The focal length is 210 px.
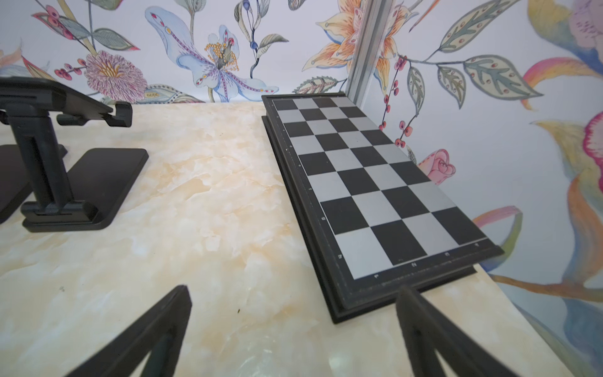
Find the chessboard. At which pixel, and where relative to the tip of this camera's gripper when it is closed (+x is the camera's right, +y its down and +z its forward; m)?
(368, 182), offset (0.083, -0.049, 0.142)

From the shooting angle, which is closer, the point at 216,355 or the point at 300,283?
the point at 216,355

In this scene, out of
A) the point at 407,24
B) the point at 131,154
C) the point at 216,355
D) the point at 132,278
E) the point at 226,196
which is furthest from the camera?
the point at 407,24

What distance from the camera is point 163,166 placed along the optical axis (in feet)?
0.91

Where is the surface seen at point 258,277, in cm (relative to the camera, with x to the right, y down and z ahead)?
(-3.2, 8.1, 19.0)

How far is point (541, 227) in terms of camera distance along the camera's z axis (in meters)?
0.22

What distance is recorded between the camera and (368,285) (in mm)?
156

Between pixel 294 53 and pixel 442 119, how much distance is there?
29.2 cm

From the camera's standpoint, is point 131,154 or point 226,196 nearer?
point 226,196

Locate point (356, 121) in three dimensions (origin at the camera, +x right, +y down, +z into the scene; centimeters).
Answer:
(9.8, -8.8, 33.4)

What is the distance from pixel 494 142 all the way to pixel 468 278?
0.16m

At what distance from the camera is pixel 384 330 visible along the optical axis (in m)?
0.17

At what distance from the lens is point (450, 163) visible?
30.6cm

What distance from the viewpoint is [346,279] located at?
15.7cm

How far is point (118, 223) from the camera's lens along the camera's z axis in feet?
0.70

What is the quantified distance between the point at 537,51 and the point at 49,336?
481 millimetres

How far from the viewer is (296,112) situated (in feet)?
1.10

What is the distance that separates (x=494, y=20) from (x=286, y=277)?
35.8 cm
